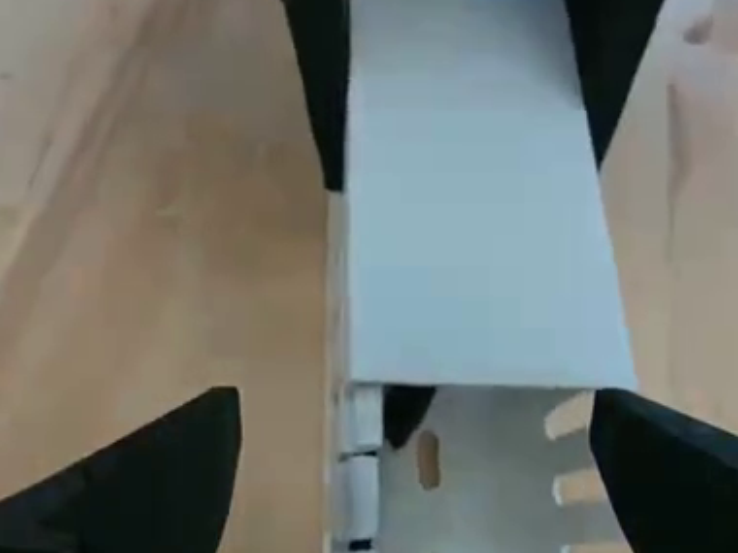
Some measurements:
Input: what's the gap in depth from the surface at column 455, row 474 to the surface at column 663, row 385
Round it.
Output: 0.03 meters
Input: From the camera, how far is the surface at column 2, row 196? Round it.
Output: 0.17 meters
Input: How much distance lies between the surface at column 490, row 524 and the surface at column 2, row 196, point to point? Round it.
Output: 0.15 meters
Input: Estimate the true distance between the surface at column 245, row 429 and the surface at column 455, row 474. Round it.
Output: 0.05 meters
